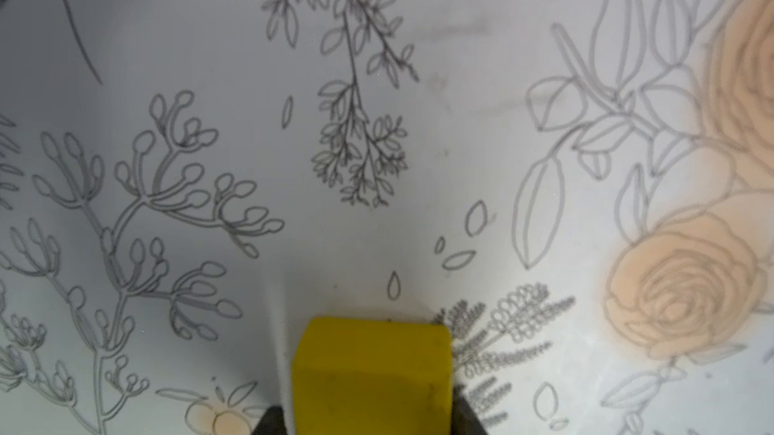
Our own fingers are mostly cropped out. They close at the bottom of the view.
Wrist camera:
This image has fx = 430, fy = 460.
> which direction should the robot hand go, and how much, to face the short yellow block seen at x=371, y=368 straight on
Right: 0.1 centimetres, then up: 2.3 centimetres.
